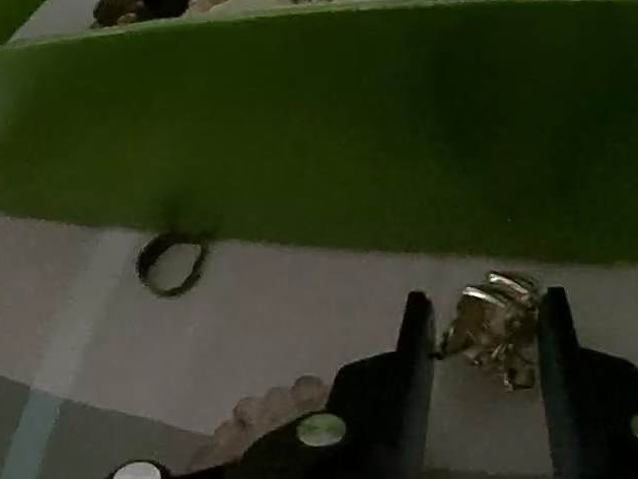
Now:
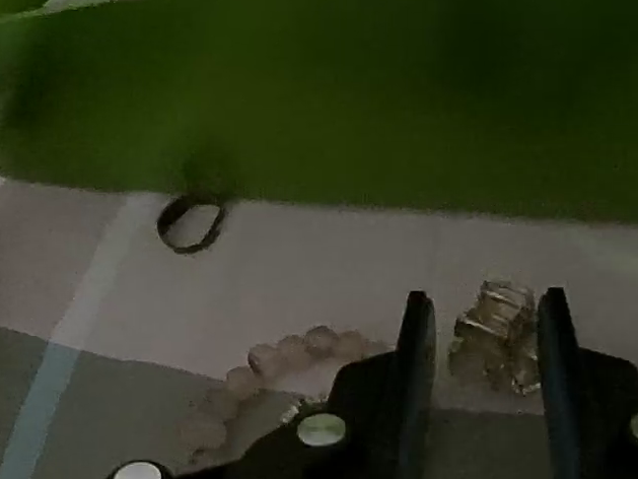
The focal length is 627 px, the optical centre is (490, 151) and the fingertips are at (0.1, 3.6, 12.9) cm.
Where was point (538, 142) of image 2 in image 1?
[537, 185]
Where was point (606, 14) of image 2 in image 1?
[608, 57]
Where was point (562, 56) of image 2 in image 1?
[561, 100]
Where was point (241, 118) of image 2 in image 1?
[219, 160]
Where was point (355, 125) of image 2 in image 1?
[340, 168]
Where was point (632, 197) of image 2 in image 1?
[637, 238]
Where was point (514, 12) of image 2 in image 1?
[508, 56]
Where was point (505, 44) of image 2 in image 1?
[500, 87]
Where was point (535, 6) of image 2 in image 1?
[530, 49]
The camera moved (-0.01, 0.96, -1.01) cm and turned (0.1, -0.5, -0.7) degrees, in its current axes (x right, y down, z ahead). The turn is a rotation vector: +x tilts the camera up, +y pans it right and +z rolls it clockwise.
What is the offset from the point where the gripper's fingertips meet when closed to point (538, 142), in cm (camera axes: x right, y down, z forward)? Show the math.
Same point in image 1: (537, 185)
Lens distortion: small
Without the rotation = (537, 185) rotated by (-0.1, 0.5, 0.7) degrees = (542, 187)
Parallax in y = 187 − 142 = 45 px
Pixels from centre = 187 − 151 = 36 px
Depth = (focal length × move down − pixels from centre × move ahead) / parallax = (627 × 0.96 − 36 × (-1.01)) / 45 = (601.92 − (-36.36)) / 45 = 638.28 / 45 = 14.2 cm
Right of the camera = (x − centre x) × depth / focal length = (538 − 490) × 14.2 / 627 = 1.1 cm
Down from the camera = (y − centre y) × depth / focal length = (142 − 151) × 14.2 / 627 = -0.2 cm
Offset = (right, down, depth) − fingertips = (1.1, -0.2, 14.2) − (0.1, 3.6, 12.9) = (1.0, -3.8, 1.3) cm
Would closing now pinch that exact spot? no
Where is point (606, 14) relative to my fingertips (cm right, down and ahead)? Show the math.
Same point in image 1: (608, 57)
Lens distortion: small
Without the rotation = (608, 57) rotated by (-0.1, 0.5, 0.7) degrees = (615, 59)
Parallax in y = 59 − 14 = 45 px
Pixels from centre = 59 − 151 = -92 px
Depth = (focal length × move down − pixels from centre × move ahead) / parallax = (627 × 0.96 − (-92) × (-1.01)) / 45 = (601.92 − 92.92) / 45 = 509 / 45 = 11.3 cm
Right of the camera = (x − centre x) × depth / focal length = (606 − 490) × 11.3 / 627 = 2.1 cm
Down from the camera = (y − centre y) × depth / focal length = (14 − 151) × 11.3 / 627 = -2.5 cm
Offset = (right, down, depth) − fingertips = (2.1, -2.5, 11.3) − (0.1, 3.6, 12.9) = (2.0, -6.1, -1.6) cm
Would closing now pinch that exact spot? no
